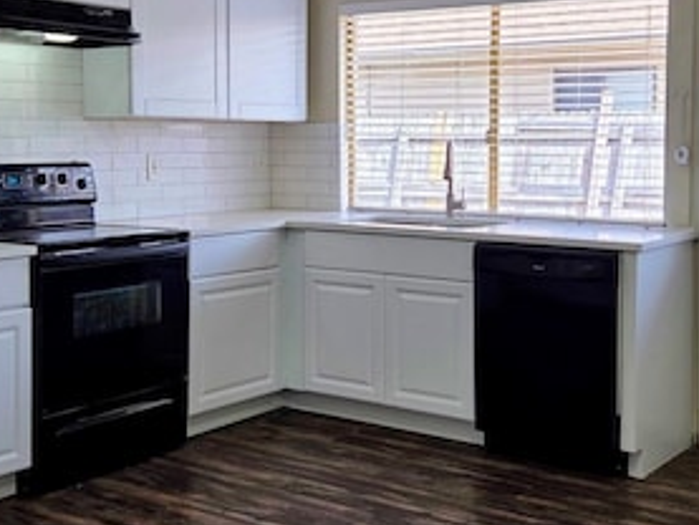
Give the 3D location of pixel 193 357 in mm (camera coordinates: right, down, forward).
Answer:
(-642, 384, 4388)

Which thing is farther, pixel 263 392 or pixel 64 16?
pixel 263 392

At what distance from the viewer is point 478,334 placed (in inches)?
170

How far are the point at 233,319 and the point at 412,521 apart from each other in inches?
53.4

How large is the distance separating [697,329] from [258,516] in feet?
6.46

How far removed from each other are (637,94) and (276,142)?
1.94m

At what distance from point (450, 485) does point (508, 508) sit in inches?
11.7

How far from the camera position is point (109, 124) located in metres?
4.67

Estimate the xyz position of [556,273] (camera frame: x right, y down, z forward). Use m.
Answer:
(0.78, 0.04, 4.08)

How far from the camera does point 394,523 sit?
357 centimetres

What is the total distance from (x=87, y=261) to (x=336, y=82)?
1983 millimetres

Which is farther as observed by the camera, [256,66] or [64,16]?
[256,66]

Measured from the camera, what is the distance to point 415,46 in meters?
5.15

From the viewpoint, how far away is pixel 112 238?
12.9ft

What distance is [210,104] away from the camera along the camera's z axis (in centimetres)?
477

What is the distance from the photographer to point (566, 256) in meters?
4.05

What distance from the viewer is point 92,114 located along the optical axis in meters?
4.53

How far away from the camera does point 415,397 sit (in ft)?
14.8

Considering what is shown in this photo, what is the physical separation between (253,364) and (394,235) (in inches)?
33.6

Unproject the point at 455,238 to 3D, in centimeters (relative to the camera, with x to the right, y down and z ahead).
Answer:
(42, -10, 432)
